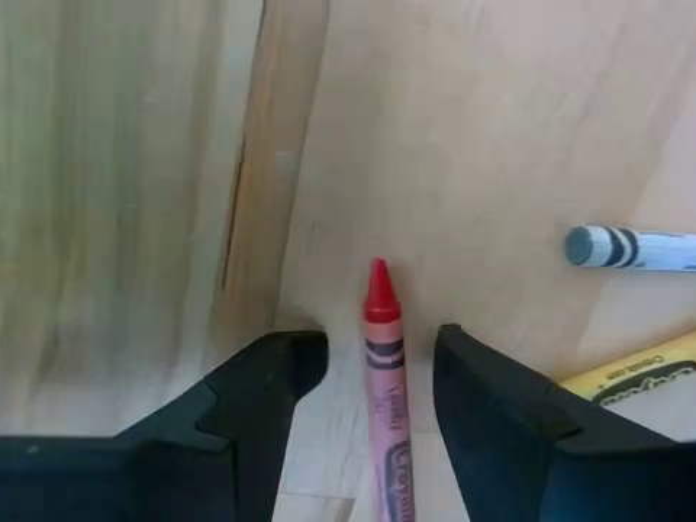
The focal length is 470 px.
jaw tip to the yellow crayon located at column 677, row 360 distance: 6.6 cm
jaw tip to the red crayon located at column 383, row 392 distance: 1.8 cm
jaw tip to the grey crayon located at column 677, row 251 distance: 6.5 cm
